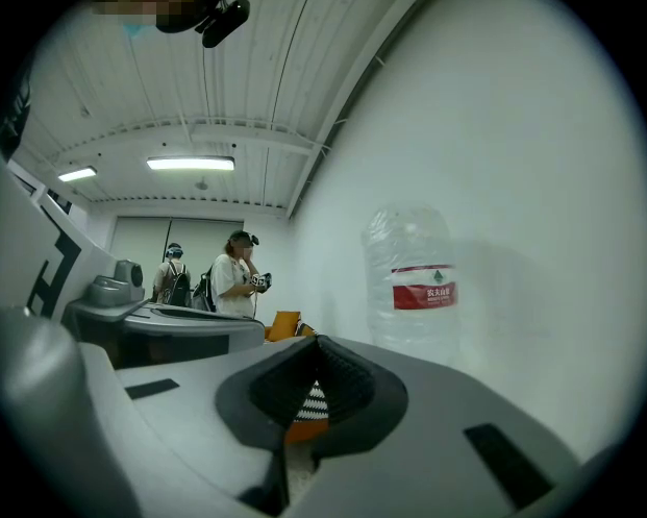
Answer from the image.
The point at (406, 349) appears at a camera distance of 0.3 metres.
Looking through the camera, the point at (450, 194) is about 0.5 metres away.
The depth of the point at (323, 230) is 1.6 metres.
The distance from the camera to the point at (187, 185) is 2.1 metres.
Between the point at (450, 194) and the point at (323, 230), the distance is 1.3 metres.
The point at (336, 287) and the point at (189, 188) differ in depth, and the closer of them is the point at (336, 287).
